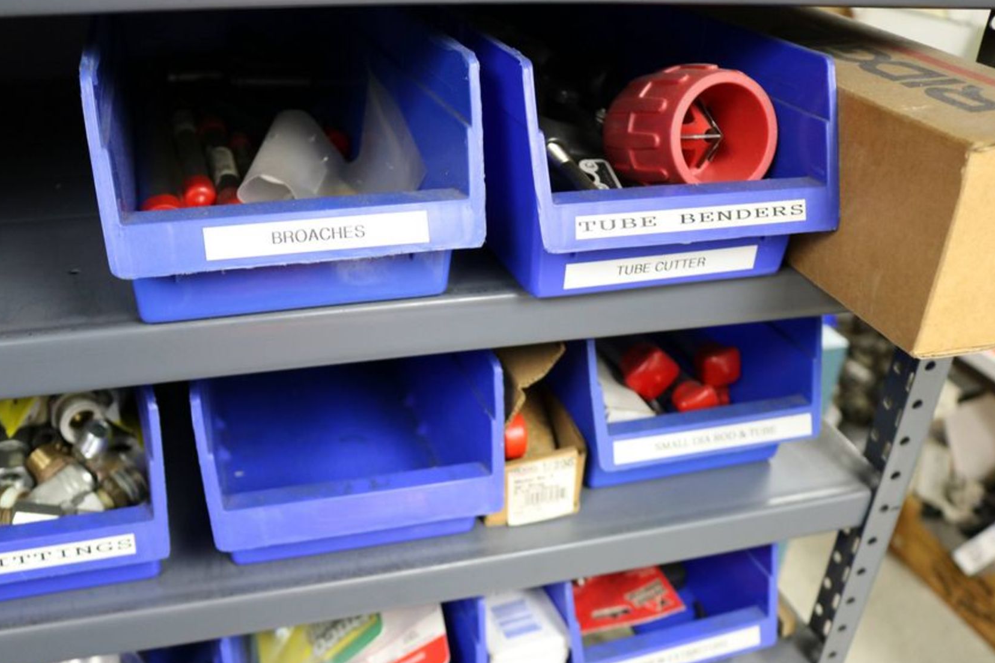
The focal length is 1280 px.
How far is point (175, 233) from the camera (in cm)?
63.0
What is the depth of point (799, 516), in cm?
86.0
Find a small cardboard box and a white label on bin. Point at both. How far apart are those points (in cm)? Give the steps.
Small cardboard box: pixel (544, 442), depth ≈ 86.4 cm
White label on bin: pixel (690, 220), depth ≈ 69.0 cm
Difference in the image plane ≈ 14.5 cm
Depth difference = 86.4 - 69.0 = 17.4 cm
Straight-line distance = √(difference in the image plane² + depth difference²) = √(14.5² + 17.4²) = 22.6 cm
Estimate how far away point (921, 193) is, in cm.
64.6
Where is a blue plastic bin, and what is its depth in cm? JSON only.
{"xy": [252, 262], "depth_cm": 64.3}
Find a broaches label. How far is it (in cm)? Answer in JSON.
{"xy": [315, 235], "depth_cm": 64.8}
